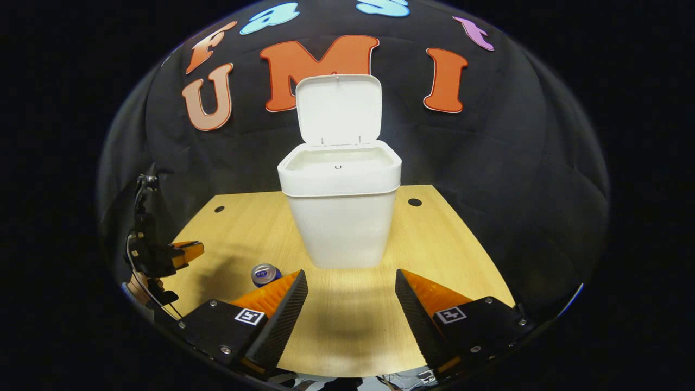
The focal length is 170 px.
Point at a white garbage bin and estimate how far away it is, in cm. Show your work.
Location: (339, 172)
Endpoints: (278, 171), (400, 171)
Apparent span = 400 − 278 = 122 px
Actual span ≈ 18.0 cm
Distance = focal length × actual span / apparent span = 170 × 18.0 / 122 = 25.1 cm
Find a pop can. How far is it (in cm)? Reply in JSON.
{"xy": [266, 273], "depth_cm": 26.6}
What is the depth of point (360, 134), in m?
0.379
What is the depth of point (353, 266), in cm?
38.7
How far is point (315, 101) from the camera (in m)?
0.319
